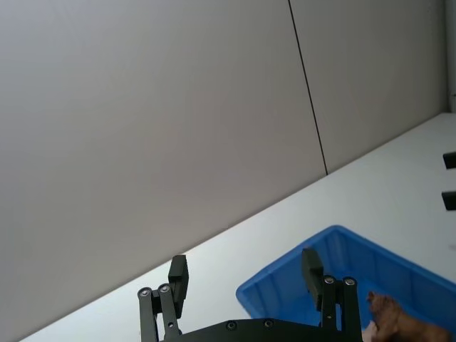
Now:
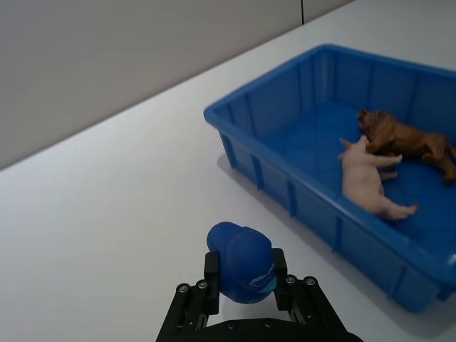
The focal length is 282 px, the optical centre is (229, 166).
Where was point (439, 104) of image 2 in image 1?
[435, 300]
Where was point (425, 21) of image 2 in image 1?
[434, 180]
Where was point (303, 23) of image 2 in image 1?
[327, 173]
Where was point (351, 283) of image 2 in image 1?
out of view
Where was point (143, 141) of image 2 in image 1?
[189, 295]
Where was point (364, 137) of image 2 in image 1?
[372, 323]
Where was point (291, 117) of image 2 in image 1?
hidden
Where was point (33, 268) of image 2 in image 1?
out of view
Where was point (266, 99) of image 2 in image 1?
[288, 275]
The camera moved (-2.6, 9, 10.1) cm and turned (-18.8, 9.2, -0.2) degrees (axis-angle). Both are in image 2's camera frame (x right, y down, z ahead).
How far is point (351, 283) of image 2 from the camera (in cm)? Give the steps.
Match in image 1: out of view, so can't triangulate
Depth ≈ 19.8 cm
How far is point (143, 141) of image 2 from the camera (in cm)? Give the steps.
Match in image 1: (189, 295)
Lens distortion: small
Corrected for the turn = (189, 295) rotated by (18.8, -9.2, 0.2) degrees = (146, 197)
Parallax in y = 197 - 141 = 56 px
Pixels from centre = 197 - 166 = 31 px
Depth = (focal length * move down - pixels from centre * move ahead) / parallax = (282 * 9 - 31 * 10.1) / 56 = (2538 - 313.1) / 56 = 2224.9 / 56 = 39.7 cm
